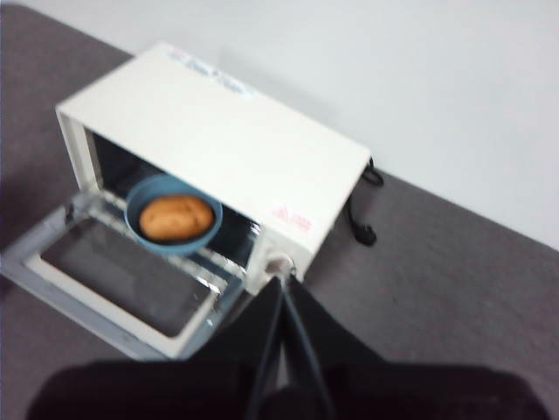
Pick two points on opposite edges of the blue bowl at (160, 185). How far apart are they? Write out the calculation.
Real size: about 11.7 cm
Edge pixels: (127, 196), (211, 238)
Size in pixels = sqrt((211 - 127)^2 + (238 - 196)^2) = 94 px
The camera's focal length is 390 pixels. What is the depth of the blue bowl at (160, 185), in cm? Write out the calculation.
Depth = focal length * real size / size in pixels = 390 * 11.7 / 94 = 48.5 cm
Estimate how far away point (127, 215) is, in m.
0.488
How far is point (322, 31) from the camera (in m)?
0.695
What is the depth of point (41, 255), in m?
0.571
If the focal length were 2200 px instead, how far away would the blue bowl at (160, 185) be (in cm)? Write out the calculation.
Depth = focal length * real size / size in pixels = 2200 * 11.7 / 94 = 273.8 cm
